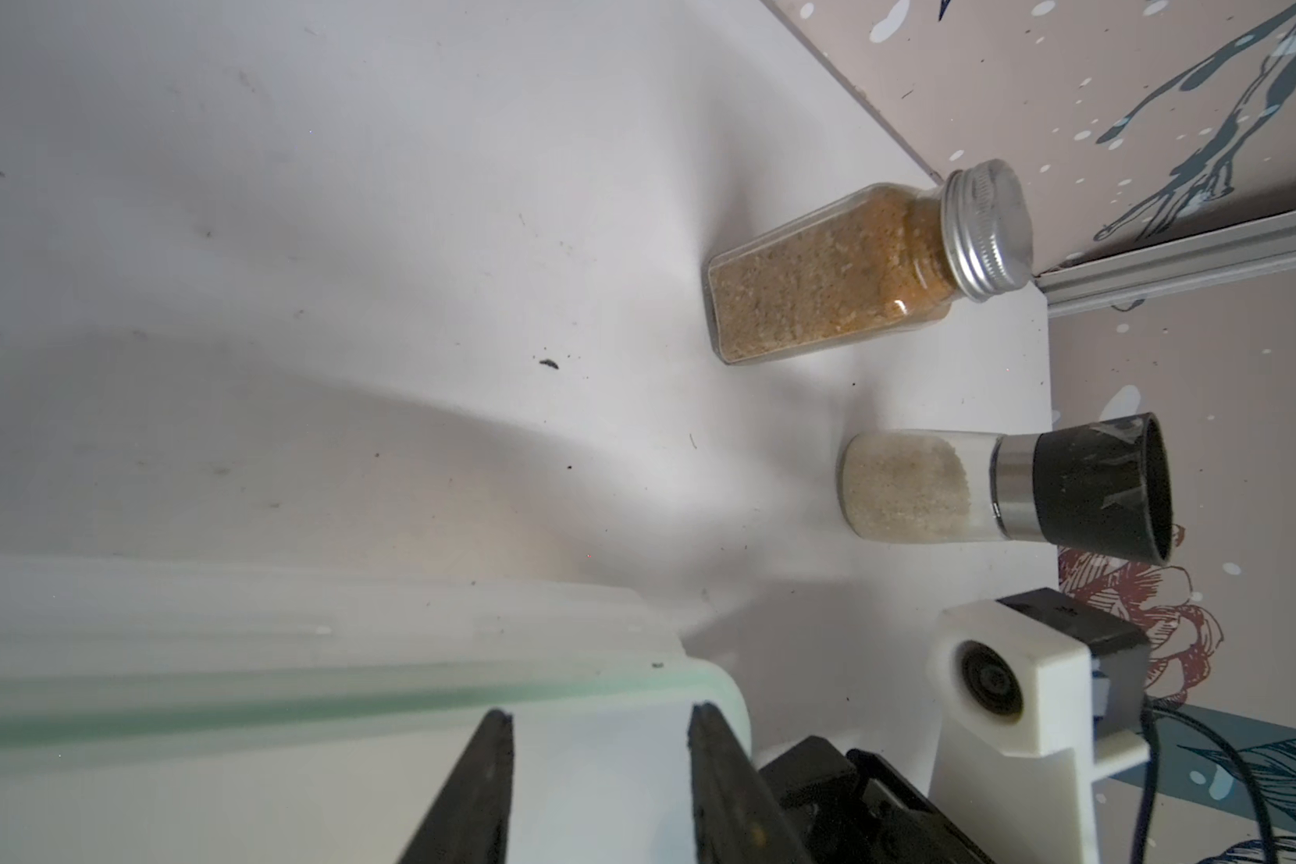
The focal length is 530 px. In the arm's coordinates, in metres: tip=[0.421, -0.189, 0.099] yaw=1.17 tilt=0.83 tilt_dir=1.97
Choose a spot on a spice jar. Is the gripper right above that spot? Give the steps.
Spice jar: at (865, 269)
Spot straight below the gripper: (425, 628)
Gap right in the picture ≈ 0.135 m
Gap up in the picture ≈ 0.115 m
Picture right, in the arm's axes = (cos(yaw), sin(yaw)) = (cos(1.17), sin(1.17)) = (0.390, 0.921)
Picture up, in the arm's axes = (-sin(yaw), cos(yaw)) = (-0.921, 0.390)
Move = gap right × picture right + gap up × picture up = 0.135 × (0.390, 0.921) + 0.115 × (-0.921, 0.390) = (-0.053, 0.169) m
Target = tip + move = (0.421, -0.189) + (-0.053, 0.169) = (0.368, -0.020) m
Length of the move = √((-0.053)² + 0.169²) = 0.177 m
Lined up (within 0.02 m)? 0.177 ≥ 0.02, so no
